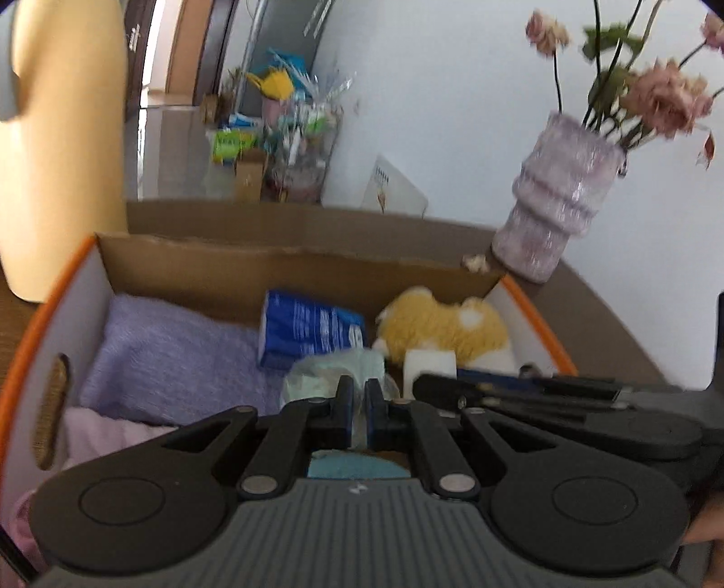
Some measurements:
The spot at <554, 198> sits 15.1 inches from the camera.
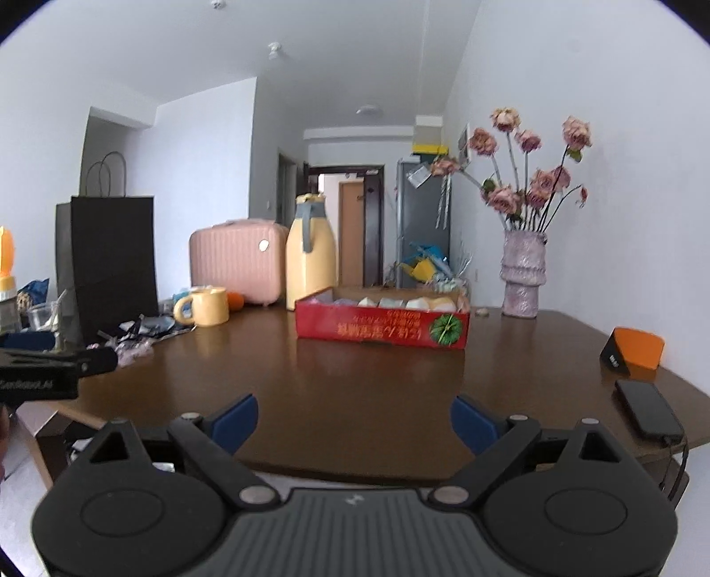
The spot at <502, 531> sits 1.8 inches from the camera.
